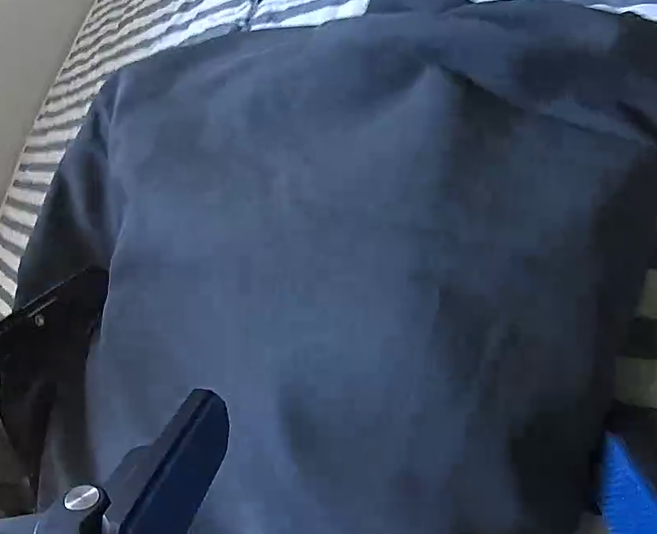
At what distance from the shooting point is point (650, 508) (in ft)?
0.203

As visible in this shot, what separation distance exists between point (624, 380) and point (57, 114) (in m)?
0.609

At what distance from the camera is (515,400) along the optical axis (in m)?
0.098

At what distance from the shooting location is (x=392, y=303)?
116mm

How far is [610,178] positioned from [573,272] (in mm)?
25

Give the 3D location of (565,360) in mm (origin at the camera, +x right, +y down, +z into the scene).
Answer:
(50, 21, 97)

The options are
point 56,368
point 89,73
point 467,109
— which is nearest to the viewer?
point 467,109

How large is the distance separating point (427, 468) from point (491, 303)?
0.130ft

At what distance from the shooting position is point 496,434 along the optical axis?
9.8cm

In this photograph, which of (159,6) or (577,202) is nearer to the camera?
(577,202)

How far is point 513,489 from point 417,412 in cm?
2.8

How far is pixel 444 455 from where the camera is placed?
0.102 m

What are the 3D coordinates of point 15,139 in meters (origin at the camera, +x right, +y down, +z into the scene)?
(-0.420, -0.158, 0.546)

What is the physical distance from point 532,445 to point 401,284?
48mm

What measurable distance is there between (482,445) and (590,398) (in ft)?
0.088

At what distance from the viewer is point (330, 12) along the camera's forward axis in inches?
9.03

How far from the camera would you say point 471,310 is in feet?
0.346

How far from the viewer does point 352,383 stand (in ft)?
0.390

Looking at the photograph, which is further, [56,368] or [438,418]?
[56,368]

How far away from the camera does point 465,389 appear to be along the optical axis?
10.2 cm

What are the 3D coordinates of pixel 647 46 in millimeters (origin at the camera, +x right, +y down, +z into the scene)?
(88, -62, 108)

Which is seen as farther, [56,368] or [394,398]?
[56,368]

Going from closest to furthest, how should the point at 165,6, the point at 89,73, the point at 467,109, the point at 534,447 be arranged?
the point at 534,447
the point at 467,109
the point at 165,6
the point at 89,73
